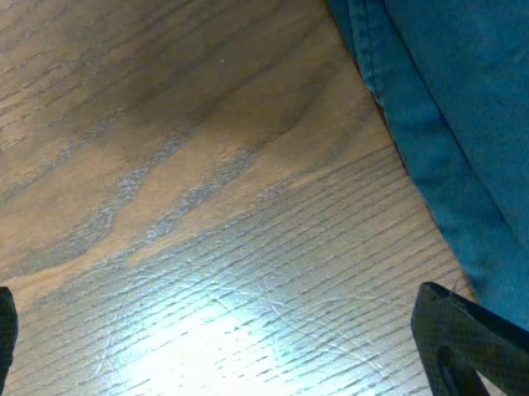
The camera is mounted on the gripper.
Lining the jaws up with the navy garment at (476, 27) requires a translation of 4.0 in right and 2.3 in up.
